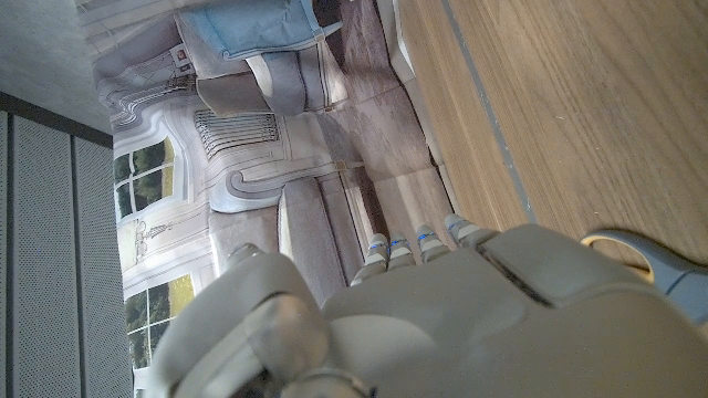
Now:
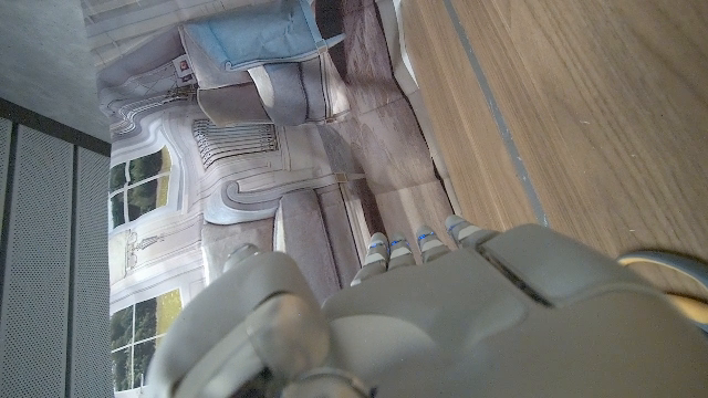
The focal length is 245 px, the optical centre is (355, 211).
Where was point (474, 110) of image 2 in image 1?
[466, 100]
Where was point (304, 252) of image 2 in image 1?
[308, 238]
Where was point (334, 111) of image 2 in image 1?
[332, 99]
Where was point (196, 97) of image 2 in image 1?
[195, 88]
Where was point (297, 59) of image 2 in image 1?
[294, 47]
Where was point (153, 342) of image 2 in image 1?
[167, 323]
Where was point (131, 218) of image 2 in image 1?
[138, 208]
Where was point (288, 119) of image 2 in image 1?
[287, 109]
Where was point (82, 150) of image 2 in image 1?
[78, 140]
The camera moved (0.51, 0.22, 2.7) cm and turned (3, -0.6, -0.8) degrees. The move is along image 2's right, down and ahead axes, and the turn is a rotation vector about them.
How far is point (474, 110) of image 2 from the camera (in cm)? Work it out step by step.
In image 1: (466, 100)
Lens distortion: small, but non-square pixels can throw off triangulation
Depth by eye ≈ 36.8 cm
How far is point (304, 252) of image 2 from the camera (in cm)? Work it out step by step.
In image 1: (308, 238)
Lens distortion: small
Corrected for the turn = (308, 238) rotated by (-3, 0.6, 0.8) degrees = (310, 250)
Disparity in x = 310 - 304 = 6 px, too small to triangulate
Depth by eye ≈ 48.0 cm
